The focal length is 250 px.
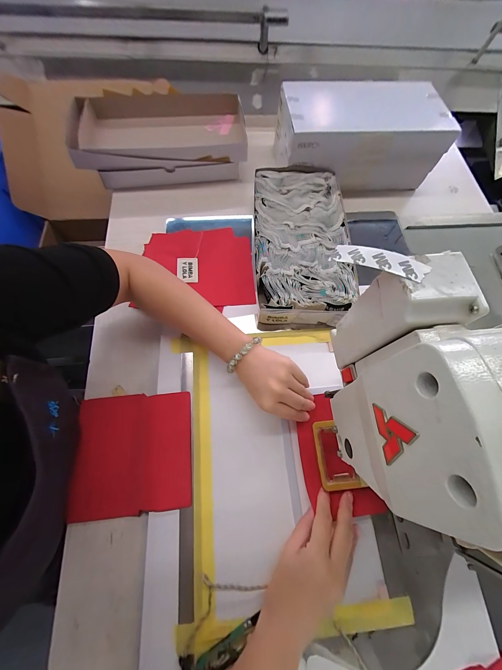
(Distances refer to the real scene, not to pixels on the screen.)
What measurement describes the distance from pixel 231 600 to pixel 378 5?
1.498 m

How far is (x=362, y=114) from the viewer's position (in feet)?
1.719

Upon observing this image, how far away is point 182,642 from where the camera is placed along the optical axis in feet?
0.875

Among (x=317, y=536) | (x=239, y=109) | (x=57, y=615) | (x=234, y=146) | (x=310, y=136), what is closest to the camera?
(x=317, y=536)

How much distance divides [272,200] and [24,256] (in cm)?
38.2

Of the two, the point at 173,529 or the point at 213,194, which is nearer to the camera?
the point at 173,529

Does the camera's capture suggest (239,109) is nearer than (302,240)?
No

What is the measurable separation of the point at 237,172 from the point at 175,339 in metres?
0.397

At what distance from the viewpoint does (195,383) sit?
1.238ft

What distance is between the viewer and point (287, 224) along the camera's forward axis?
438 millimetres

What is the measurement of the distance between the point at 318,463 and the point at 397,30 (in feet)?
4.637

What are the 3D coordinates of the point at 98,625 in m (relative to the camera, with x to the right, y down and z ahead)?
(-0.177, 0.337, 0.289)

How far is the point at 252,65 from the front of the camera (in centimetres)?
83.2

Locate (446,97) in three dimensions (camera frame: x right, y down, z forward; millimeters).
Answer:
(656, -798, 836)

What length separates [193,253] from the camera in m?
0.439

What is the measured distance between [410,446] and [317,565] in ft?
0.622

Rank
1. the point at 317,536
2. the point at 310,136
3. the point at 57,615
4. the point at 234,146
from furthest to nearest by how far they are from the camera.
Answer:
the point at 234,146 > the point at 310,136 > the point at 57,615 > the point at 317,536

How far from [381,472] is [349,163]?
1.790 ft

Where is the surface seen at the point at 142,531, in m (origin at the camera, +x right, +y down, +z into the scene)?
(-0.140, 0.253, 0.320)

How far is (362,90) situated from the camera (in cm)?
49.3

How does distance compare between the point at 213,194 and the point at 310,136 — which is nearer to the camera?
the point at 310,136

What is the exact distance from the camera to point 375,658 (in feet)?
0.880

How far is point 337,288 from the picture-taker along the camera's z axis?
0.395 metres
